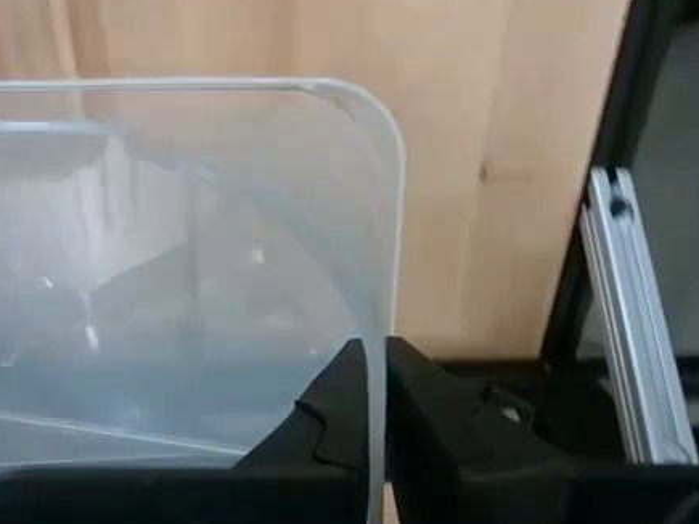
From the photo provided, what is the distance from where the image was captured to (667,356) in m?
0.23

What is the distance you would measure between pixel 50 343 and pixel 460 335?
0.663ft

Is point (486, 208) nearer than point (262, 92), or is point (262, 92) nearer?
point (262, 92)

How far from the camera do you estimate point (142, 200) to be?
0.693 feet

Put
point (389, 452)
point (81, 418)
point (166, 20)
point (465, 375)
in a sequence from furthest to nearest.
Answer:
point (465, 375) → point (81, 418) → point (166, 20) → point (389, 452)

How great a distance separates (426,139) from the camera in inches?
9.35

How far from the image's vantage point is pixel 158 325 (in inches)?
8.70

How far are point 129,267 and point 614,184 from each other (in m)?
0.23

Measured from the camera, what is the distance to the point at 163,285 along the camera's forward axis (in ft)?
0.71

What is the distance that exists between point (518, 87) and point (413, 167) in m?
0.06

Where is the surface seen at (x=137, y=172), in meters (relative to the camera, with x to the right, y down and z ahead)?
(-0.087, -0.036, 0.210)

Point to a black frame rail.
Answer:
[568, 302]

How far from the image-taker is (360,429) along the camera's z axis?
66mm

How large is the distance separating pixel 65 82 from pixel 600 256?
0.24 metres

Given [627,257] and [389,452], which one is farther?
[627,257]

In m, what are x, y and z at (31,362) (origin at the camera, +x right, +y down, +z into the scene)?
(-0.142, 0.045, 0.225)

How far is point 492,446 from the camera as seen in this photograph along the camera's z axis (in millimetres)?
62

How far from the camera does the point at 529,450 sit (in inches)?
2.41
